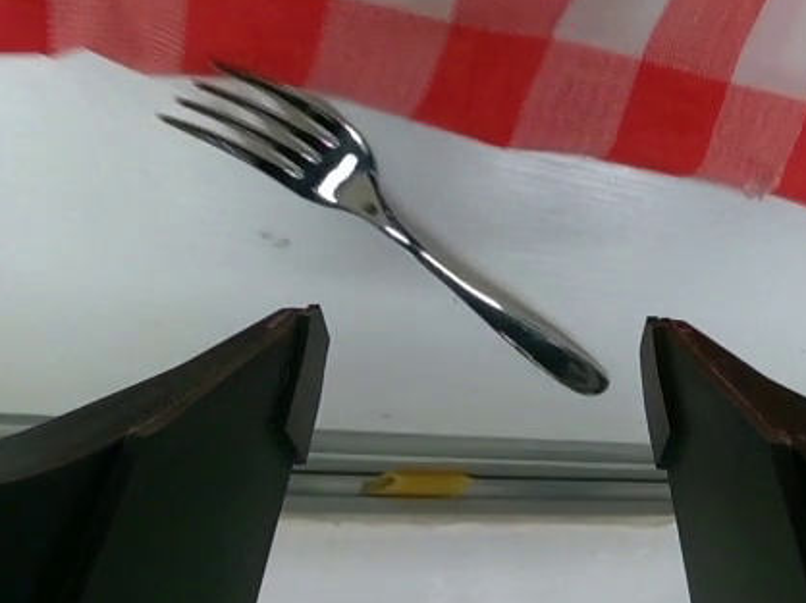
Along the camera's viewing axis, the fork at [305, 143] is 20.9 centimeters out.
